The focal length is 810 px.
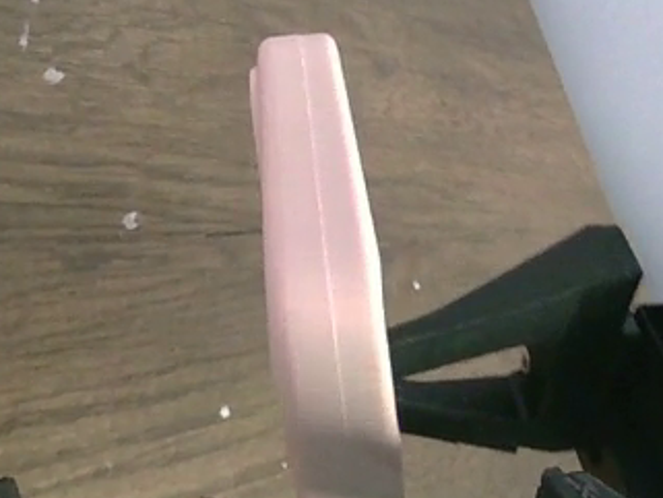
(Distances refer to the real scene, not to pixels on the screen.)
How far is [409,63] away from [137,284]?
0.907 feet

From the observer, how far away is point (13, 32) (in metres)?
0.312

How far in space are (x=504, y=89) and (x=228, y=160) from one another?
0.990ft

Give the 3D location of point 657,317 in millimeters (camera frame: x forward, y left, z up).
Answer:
(199, -78, -16)

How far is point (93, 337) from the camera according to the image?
29.3 cm

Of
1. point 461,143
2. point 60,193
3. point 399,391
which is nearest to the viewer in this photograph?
point 399,391

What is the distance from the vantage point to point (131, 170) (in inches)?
13.03

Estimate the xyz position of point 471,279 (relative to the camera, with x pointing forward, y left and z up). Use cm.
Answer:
(48.5, -8.2, -1.8)

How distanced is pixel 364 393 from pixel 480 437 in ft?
0.449

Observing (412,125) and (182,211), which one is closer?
(182,211)

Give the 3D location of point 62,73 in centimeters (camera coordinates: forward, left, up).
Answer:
(32.3, 11.0, 7.2)

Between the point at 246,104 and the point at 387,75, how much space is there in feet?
0.428

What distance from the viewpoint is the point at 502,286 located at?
7.40 inches

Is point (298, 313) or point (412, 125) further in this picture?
point (412, 125)

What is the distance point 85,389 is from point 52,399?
0.014m

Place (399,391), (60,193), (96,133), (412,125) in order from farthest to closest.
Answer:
(412,125) > (96,133) > (60,193) > (399,391)

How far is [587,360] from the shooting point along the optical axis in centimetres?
20.0

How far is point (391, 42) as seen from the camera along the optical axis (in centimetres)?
51.5

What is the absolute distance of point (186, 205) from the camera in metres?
0.347

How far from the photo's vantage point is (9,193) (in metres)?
0.288

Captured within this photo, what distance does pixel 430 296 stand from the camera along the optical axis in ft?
1.477

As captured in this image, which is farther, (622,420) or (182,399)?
(182,399)

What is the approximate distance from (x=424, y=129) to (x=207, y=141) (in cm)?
17.9
